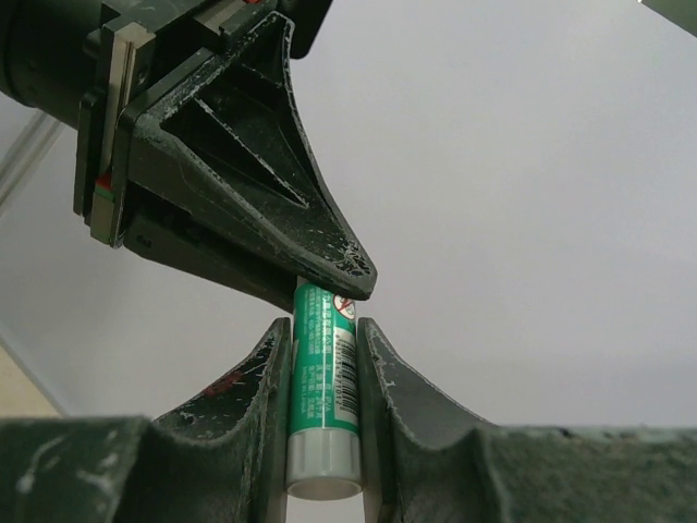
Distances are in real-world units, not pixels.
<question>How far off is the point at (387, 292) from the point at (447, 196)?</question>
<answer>The segment joining the point at (447, 196) and the point at (387, 292) has a length of 14.5 centimetres.</answer>
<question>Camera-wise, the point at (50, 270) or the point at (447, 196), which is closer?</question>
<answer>Checking the point at (50, 270) against the point at (447, 196), the one with less depth is the point at (447, 196).</answer>
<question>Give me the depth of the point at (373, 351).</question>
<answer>The photo places the point at (373, 351) at a depth of 11.3 centimetres.</answer>
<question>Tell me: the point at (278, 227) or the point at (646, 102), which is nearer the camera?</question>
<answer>In this photo, of the point at (278, 227) and the point at (646, 102), the one closer to the camera is the point at (278, 227).</answer>
